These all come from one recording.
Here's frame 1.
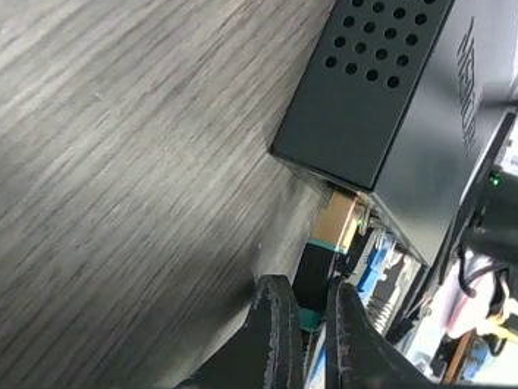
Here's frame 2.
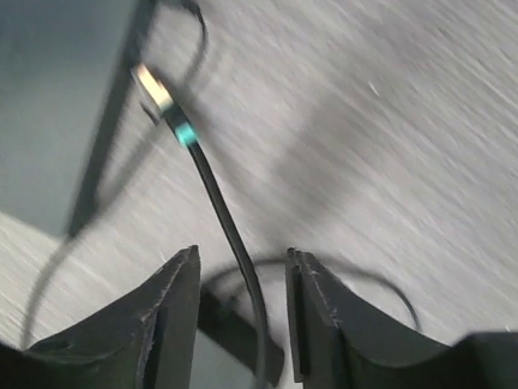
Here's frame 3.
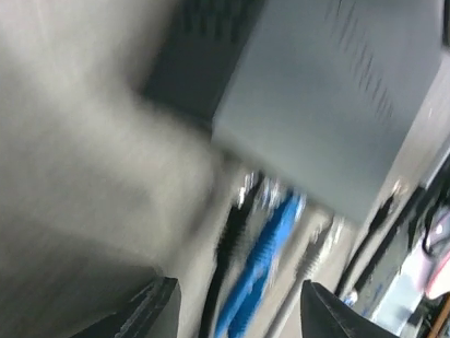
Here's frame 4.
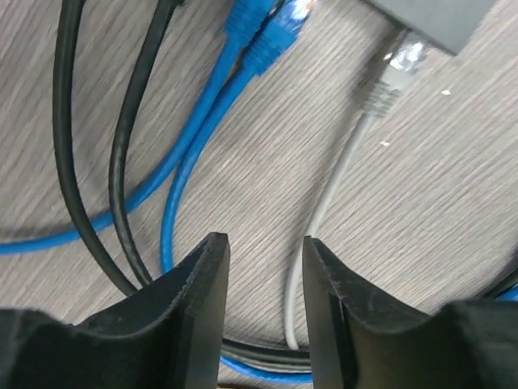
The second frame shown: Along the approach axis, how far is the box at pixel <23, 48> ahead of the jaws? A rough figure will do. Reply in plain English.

11 cm or so.

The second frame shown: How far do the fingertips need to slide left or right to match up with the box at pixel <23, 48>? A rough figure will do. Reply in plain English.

10 cm to the left, approximately.

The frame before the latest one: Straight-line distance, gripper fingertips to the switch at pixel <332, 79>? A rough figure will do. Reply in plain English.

8 cm in a straight line.

